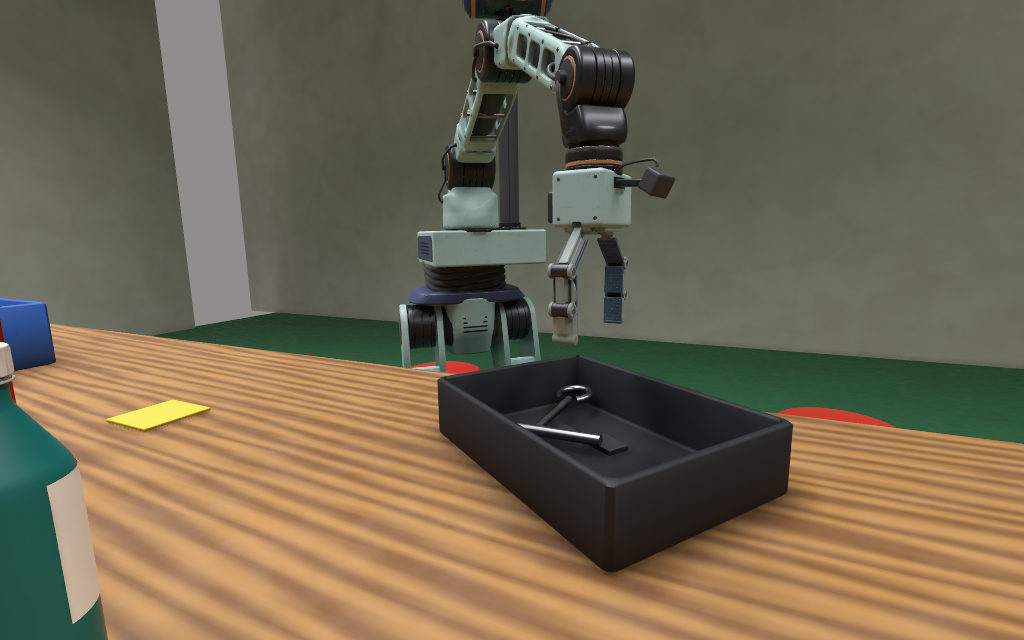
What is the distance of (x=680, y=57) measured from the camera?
4395mm

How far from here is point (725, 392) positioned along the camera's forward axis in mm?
3315

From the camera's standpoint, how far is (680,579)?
403mm

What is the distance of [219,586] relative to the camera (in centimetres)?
40.4

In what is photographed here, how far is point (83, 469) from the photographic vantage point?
2.012 ft

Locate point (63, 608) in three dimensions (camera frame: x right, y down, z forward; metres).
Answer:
(-0.248, 0.160, 0.280)

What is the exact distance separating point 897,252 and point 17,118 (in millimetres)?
7516

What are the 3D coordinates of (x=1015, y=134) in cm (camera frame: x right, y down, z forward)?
(354.5, -130.6, 355.5)

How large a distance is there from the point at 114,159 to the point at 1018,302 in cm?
803.9

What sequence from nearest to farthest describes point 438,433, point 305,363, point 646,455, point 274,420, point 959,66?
point 646,455 → point 438,433 → point 274,420 → point 305,363 → point 959,66

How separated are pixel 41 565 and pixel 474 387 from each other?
1.619 feet

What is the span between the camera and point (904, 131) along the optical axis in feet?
12.52

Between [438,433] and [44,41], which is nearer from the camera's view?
[438,433]

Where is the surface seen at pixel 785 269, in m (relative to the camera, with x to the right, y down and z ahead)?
(2.332, -0.431, 4.306)

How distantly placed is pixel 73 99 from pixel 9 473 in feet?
21.00

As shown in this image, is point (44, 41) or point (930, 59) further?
point (44, 41)

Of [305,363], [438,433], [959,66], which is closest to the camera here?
[438,433]

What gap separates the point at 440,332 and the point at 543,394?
0.50 metres

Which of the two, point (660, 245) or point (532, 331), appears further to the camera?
point (660, 245)

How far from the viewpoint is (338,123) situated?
612.4 centimetres

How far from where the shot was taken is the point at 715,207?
446.5 centimetres

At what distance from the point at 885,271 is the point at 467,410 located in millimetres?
4567

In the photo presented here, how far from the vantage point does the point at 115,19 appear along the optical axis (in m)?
5.09
